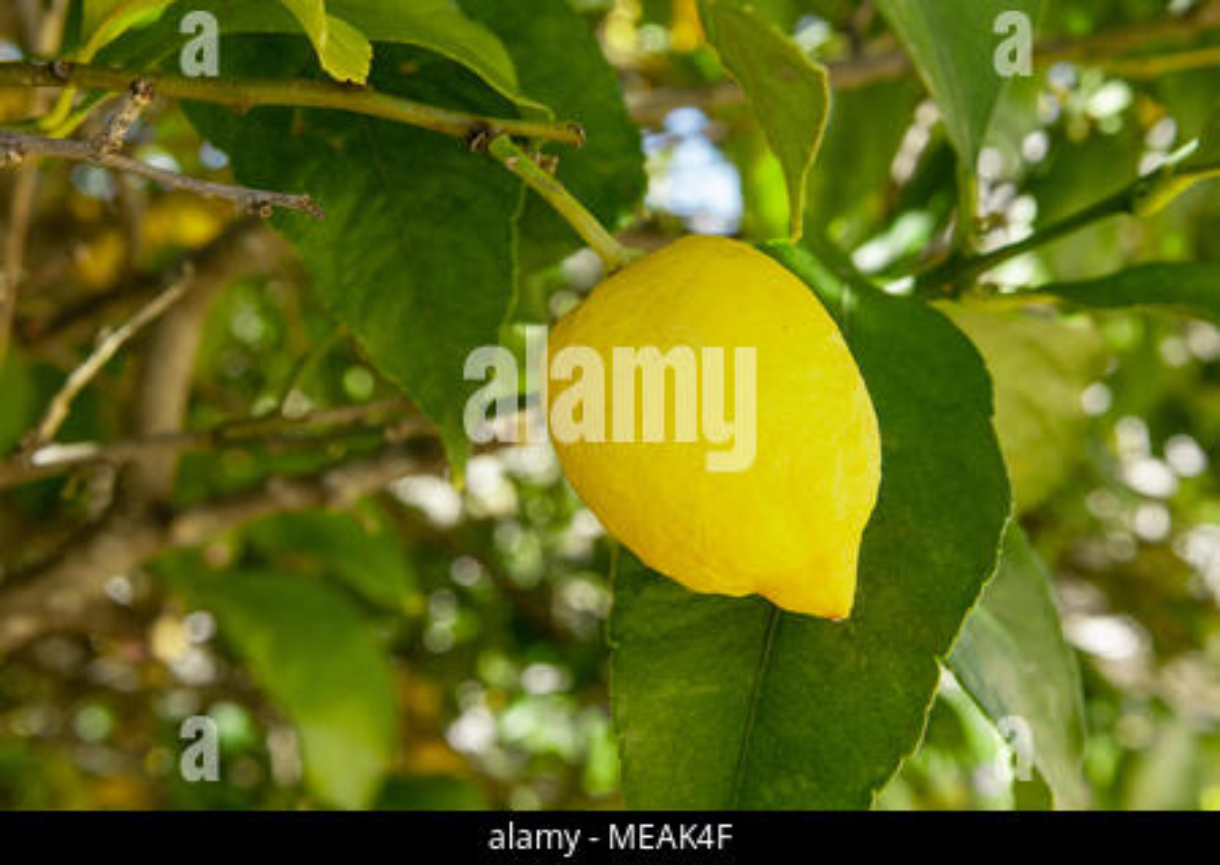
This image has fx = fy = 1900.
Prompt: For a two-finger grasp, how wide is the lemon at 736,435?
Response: Roughly 6.1 centimeters

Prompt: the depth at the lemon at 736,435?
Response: Roughly 37.9 centimeters

